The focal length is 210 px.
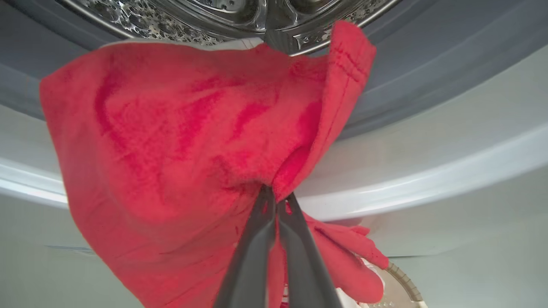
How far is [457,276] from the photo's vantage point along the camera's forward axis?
360mm

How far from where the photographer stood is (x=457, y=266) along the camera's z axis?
14.53 inches

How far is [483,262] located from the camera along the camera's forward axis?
0.38 metres

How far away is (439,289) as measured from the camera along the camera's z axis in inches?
13.53

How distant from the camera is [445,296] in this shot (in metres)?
0.34

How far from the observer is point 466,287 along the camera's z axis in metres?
0.35

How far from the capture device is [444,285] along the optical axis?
0.35 m

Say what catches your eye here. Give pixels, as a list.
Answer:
- red cloth (171, 149)
